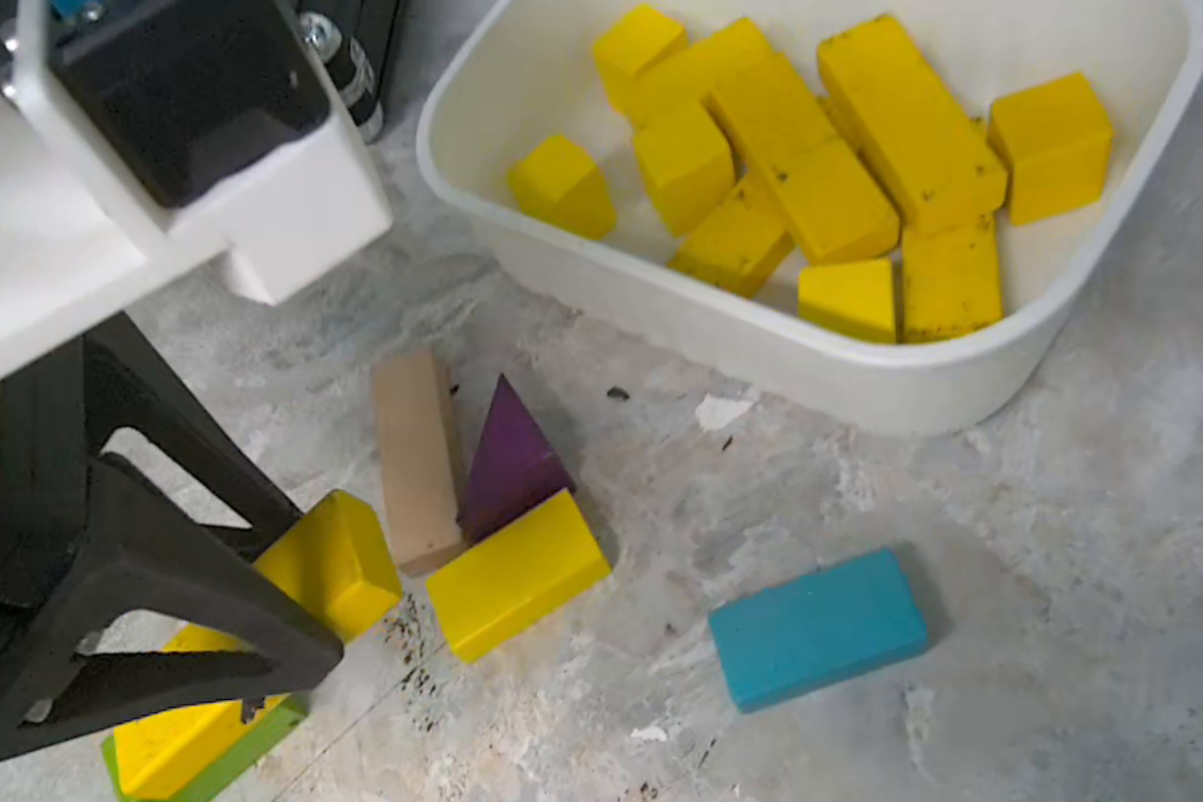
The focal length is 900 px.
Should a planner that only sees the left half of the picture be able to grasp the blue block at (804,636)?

No

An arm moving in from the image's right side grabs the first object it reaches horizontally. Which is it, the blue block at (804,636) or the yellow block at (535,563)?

The blue block

